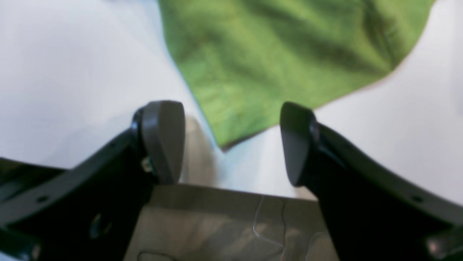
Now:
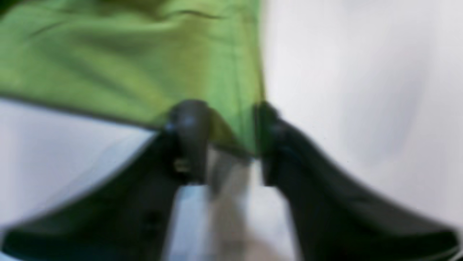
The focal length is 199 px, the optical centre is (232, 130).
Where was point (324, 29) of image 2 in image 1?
out of view
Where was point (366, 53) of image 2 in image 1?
out of view
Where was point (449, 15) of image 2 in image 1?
out of view
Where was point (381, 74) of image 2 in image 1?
out of view
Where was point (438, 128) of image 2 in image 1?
out of view
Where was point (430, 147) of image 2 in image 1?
out of view
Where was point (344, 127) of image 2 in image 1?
[446, 73]
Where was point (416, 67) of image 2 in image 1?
out of view
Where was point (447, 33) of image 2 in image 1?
out of view
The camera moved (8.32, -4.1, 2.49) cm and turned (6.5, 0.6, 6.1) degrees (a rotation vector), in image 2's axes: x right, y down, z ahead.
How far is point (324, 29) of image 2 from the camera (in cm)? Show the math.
Same point in image 1: out of view, so can't triangulate
Estimated depth: about 12.4 cm
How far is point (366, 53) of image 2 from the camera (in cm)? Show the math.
Same point in image 1: out of view, so can't triangulate
Estimated depth: about 13.1 cm
